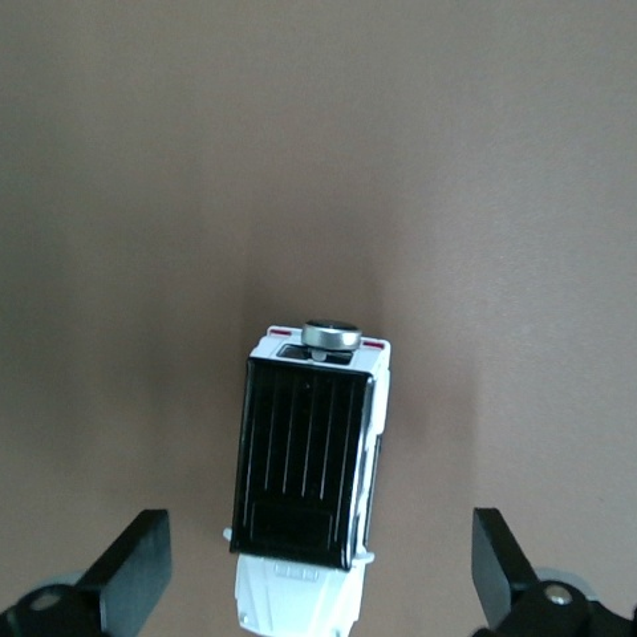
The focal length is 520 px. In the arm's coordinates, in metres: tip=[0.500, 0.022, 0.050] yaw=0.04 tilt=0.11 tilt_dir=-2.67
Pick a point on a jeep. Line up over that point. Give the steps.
Jeep: pixel (311, 486)
Where the gripper would land: (325, 508)
Gap right in the image ≈ -0.005 m
Gap up in the image ≈ 0.007 m
Image right, in the arm's axes = (cos(yaw), sin(yaw)) = (cos(0.04), sin(0.04)) = (0.999, 0.040)
Image up, in the arm's axes = (-sin(yaw), cos(yaw)) = (-0.040, 0.999)
Move = gap right * image right + gap up * image up = -0.005 * (0.999, 0.040) + 0.007 * (-0.040, 0.999) = (-0.005, 0.007) m
Target = tip + move = (0.500, 0.022) + (-0.005, 0.007) = (0.495, 0.029) m
Distance to move = sqrt((-0.005)^2 + 0.007^2) = 0.009 m
Lined up already (within 0.02 m)? 0.009 < 0.02, so yes
